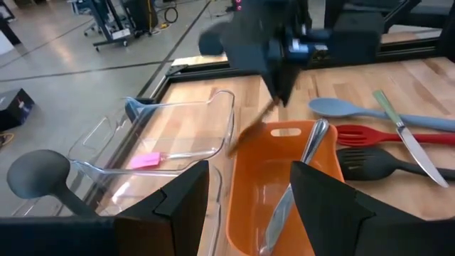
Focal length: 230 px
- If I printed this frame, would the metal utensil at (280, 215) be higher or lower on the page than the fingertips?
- Lower
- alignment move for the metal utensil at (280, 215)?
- Right: 5.7 cm and down: 15.6 cm
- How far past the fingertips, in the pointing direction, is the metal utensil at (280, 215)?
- ~15.2 cm
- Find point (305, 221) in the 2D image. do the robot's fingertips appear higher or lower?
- Higher
